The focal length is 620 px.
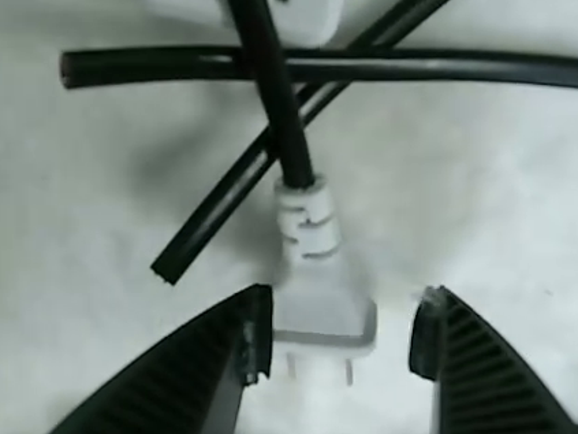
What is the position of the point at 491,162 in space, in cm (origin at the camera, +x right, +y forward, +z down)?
(3.8, 11.8, -1.0)

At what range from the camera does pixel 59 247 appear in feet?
0.44

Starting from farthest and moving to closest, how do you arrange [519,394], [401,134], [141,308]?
[141,308] → [401,134] → [519,394]

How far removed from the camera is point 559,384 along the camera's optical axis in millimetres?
142

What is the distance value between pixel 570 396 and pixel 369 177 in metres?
0.07

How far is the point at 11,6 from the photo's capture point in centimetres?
11.1

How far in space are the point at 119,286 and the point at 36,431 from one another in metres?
0.05

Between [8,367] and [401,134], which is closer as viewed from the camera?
[401,134]

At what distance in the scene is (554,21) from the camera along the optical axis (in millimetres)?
104

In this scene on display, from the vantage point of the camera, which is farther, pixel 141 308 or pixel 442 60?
pixel 141 308

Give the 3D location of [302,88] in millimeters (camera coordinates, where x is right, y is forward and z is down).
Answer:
(2, 112, -23)

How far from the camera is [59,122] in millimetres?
121

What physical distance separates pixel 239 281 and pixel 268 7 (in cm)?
6.4

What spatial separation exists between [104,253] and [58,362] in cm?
3.4

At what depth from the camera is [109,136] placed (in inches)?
4.79

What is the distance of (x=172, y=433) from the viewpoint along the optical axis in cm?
9.1

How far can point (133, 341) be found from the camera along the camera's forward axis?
0.476 ft

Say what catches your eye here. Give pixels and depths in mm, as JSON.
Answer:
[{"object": "white two-prong plug", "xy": [316, 305], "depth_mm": 129}]
